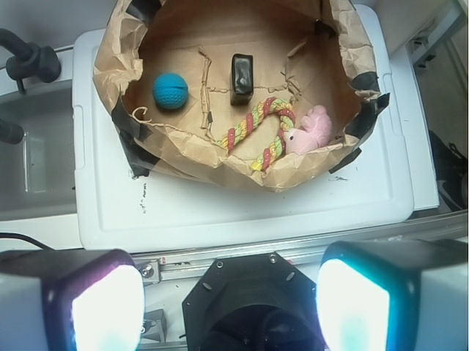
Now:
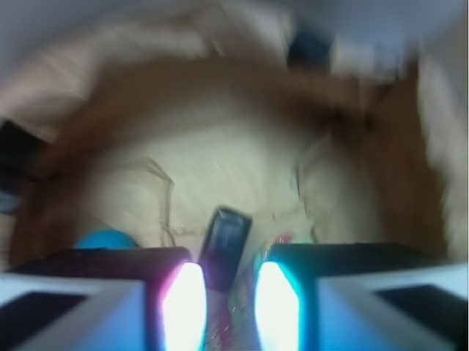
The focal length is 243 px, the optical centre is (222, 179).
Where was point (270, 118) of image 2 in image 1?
[275, 32]
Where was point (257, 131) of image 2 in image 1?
[266, 39]
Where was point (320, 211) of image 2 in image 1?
[297, 88]
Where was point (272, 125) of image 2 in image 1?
[275, 36]
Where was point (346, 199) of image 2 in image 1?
[314, 84]
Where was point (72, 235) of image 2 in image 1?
[149, 82]
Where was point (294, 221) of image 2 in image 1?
[280, 92]
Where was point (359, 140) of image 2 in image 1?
[327, 50]
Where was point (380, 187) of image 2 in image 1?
[336, 78]
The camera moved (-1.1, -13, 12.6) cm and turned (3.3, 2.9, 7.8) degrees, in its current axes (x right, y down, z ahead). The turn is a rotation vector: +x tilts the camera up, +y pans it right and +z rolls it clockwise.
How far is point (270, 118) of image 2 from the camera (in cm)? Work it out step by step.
Same point in image 1: (275, 32)
Lens distortion: too large to triangulate
Depth ≈ 18.7 cm
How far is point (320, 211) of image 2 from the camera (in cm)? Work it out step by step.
Same point in image 1: (297, 88)
Lens distortion: small
With the camera's turn undone = (297, 88) rotated by (-3.3, -2.9, -7.8) degrees = (271, 97)
Disparity in y = 97 − 211 = -114 px
Pixels from centre = 97 − 179 = -82 px
Depth = (focal length × move down − pixels from centre × move ahead) ÷ disparity = (243 × (-13) − (-82) × 12.6) ÷ (-114) = (-3159 − (-1033.2)) ÷ (-114) = -2125.8 ÷ (-114) = 18.6 cm
